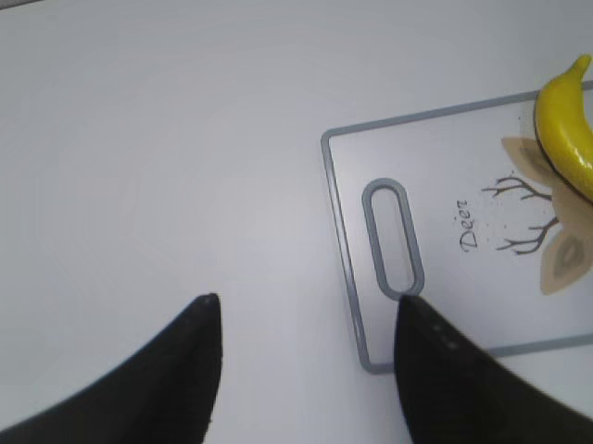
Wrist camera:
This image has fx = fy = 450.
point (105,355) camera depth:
418 millimetres
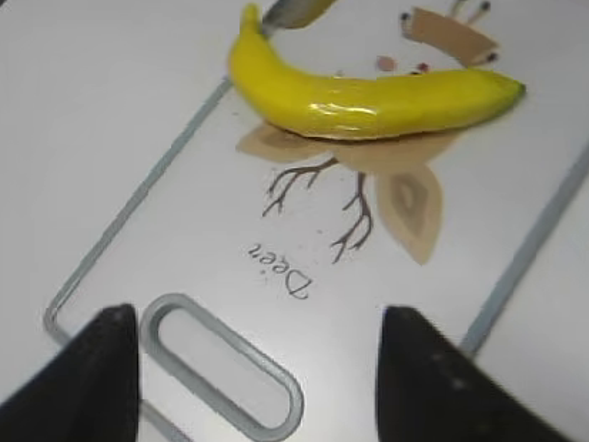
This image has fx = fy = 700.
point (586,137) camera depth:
412 millimetres
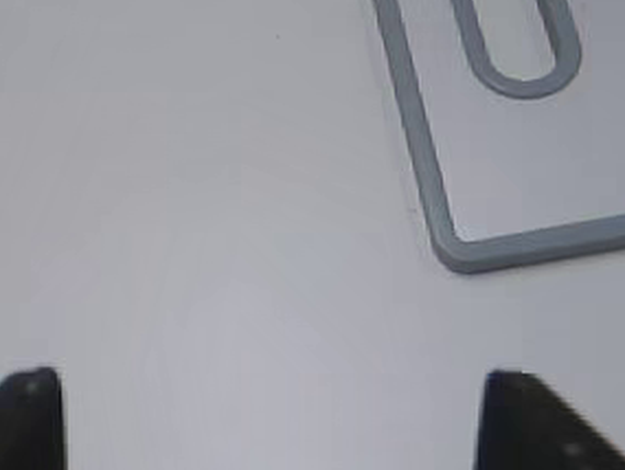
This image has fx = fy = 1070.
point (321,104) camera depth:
391 millimetres
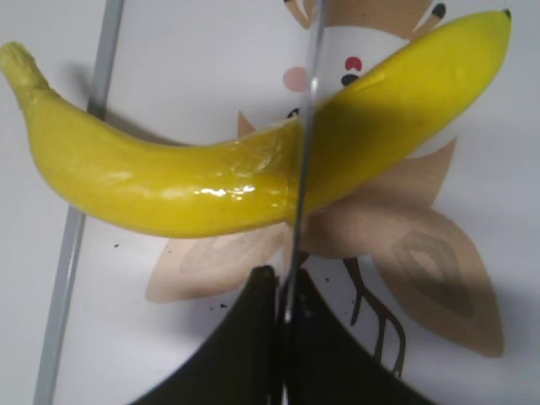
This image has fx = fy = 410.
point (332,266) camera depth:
153 millimetres
